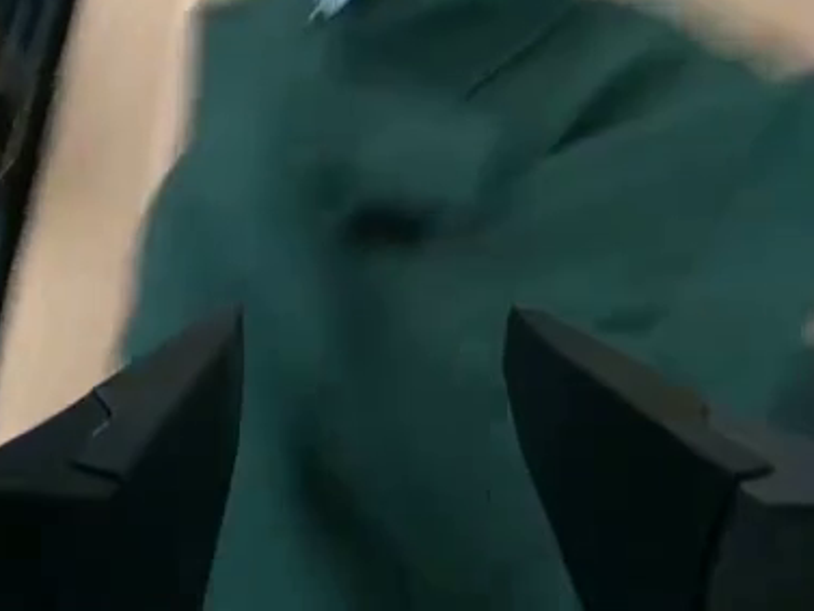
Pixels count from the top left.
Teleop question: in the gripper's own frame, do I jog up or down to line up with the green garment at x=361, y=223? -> Down
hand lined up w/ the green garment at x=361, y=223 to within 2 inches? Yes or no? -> Yes
